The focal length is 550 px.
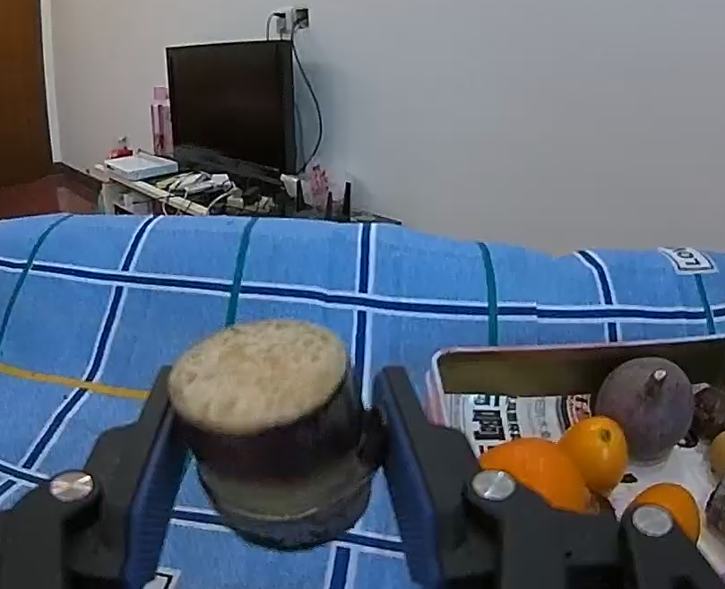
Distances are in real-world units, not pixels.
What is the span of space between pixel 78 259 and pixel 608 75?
117.6cm

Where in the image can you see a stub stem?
(657,380)

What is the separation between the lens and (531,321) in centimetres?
31.8

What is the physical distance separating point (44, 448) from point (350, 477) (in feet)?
0.694

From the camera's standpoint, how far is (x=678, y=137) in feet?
3.388

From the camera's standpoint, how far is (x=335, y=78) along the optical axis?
168.7 centimetres

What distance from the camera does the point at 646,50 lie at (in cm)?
101.6

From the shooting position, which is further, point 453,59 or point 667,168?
point 453,59

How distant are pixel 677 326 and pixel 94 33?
3689 millimetres

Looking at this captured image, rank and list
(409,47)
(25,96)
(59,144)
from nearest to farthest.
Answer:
(409,47) < (25,96) < (59,144)

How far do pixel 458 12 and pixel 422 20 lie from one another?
12.2 centimetres

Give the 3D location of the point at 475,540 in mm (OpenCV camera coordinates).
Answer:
(17, 36, 74)

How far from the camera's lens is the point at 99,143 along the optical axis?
10.863ft

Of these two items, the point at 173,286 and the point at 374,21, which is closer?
the point at 173,286

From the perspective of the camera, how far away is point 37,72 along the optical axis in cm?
364.4

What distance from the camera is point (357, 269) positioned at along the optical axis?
0.341 metres

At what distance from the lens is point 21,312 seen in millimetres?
319

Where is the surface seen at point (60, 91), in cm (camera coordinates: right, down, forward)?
(-239.8, -161.5, 371.8)
